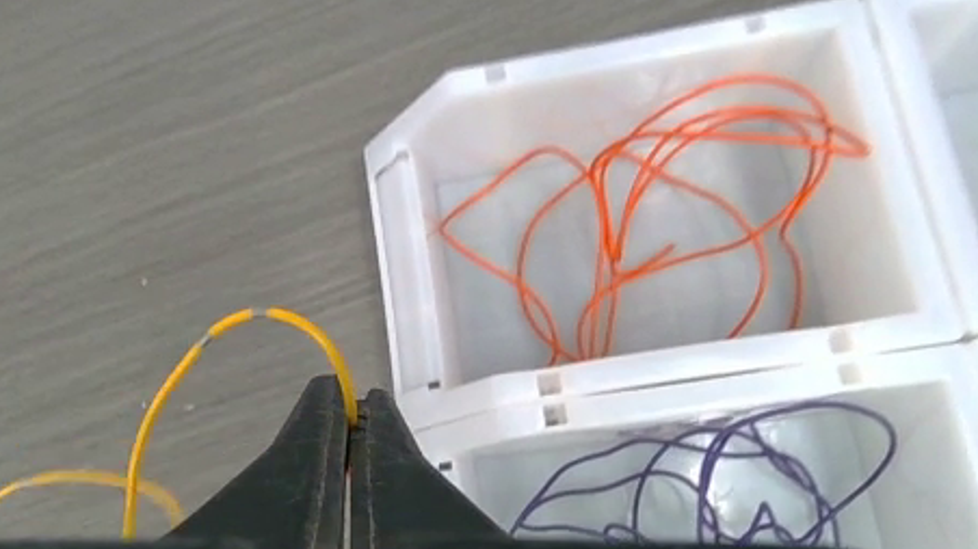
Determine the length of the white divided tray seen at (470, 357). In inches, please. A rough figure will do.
7

